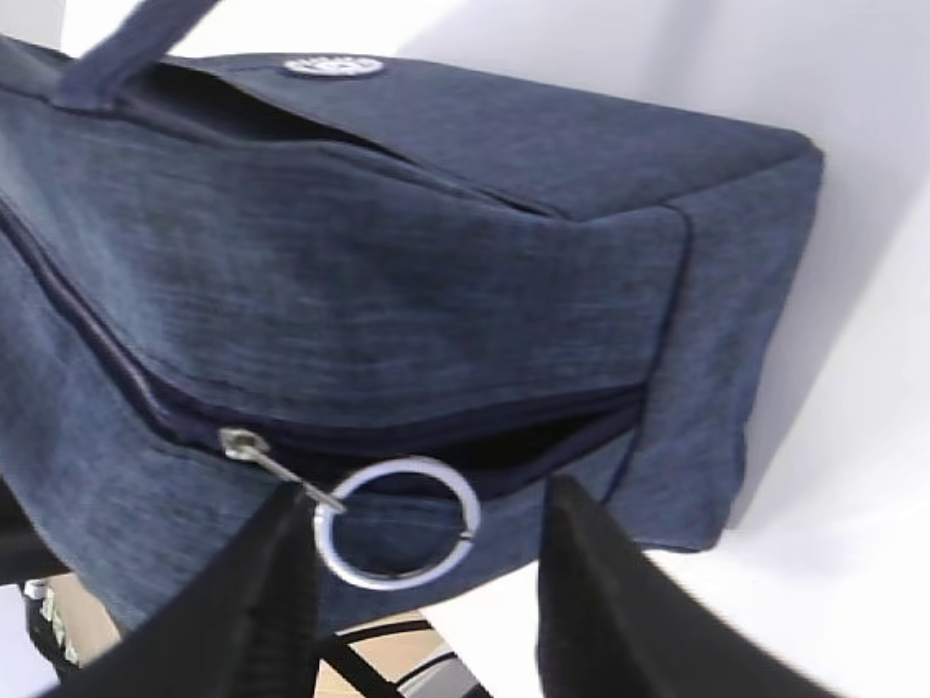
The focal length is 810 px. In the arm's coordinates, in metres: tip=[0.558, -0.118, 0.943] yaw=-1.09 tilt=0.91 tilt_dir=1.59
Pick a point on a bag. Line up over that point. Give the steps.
Bag: at (318, 267)
Spot straight below the gripper: (863, 422)
Gap right in the image ≈ -0.024 m
Gap up in the image ≈ 0.041 m
Image right, in the arm's axes = (cos(yaw), sin(yaw)) = (cos(-1.09), sin(-1.09)) = (0.462, -0.887)
Image up, in the arm's axes = (-sin(yaw), cos(yaw)) = (0.887, 0.462)
Move = gap right · image right + gap up · image up = -0.024 · (0.462, -0.887) + 0.041 · (0.887, 0.462) = (0.025, 0.040) m
New position = tip + move = (0.558, -0.118) + (0.025, 0.040) = (0.583, -0.078) m
Length of the move = √(0.025² + 0.040²) = 0.047 m
Lined up to begin with (within 0.02 m)? 0.047 ≥ 0.02, so no
